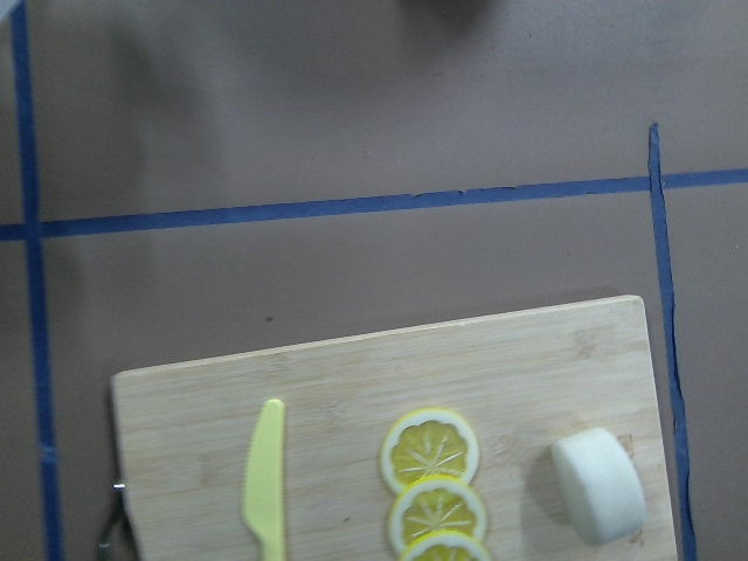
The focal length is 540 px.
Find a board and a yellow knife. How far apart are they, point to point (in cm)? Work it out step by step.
Board: pixel (533, 376), depth ≈ 34.2 cm
Yellow knife: pixel (263, 476), depth ≈ 32.3 cm
Gap in the image plane ≈ 17.5 cm
Depth gap = 34.2 − 32.3 = 1.9 cm
Total distance = √(gap in the image plane² + depth gap²) = √(17.5² + 1.9²) = 17.6 cm
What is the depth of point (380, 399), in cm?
33.3
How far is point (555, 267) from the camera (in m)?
0.363
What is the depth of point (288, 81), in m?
0.349
